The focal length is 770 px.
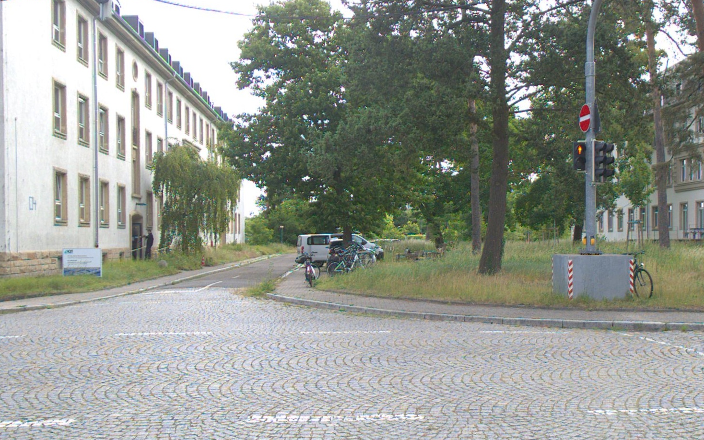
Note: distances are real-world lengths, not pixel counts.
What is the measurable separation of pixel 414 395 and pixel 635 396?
2.15 meters

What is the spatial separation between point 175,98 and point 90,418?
50704 millimetres

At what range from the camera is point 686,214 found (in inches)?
2470

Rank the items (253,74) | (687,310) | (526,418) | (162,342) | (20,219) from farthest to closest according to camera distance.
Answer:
1. (253,74)
2. (20,219)
3. (687,310)
4. (162,342)
5. (526,418)

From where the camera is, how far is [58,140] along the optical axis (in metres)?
32.8

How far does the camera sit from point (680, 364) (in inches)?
354

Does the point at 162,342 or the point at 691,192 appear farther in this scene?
the point at 691,192

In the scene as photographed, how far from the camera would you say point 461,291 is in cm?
1845

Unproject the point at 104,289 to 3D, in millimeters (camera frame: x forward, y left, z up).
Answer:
(25734, 8032, -2175)

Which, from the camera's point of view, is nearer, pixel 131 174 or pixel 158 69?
pixel 131 174

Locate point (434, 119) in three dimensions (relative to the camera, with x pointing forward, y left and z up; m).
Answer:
(20.07, -2.15, 2.50)

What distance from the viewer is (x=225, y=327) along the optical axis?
14.0 metres

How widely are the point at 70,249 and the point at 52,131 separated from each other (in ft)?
16.2

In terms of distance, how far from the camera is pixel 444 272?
24099mm

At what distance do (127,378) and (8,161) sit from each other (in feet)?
70.9

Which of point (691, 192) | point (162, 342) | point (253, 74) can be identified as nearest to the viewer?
point (162, 342)

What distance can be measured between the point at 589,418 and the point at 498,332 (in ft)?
20.4

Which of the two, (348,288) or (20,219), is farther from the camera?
(20,219)

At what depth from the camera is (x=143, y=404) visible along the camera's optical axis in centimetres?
736

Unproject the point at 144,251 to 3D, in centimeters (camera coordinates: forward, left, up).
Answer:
(4306, 1130, -164)

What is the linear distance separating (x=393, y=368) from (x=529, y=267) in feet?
52.5

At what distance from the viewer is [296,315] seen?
53.0 ft

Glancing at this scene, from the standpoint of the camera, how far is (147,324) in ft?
48.6
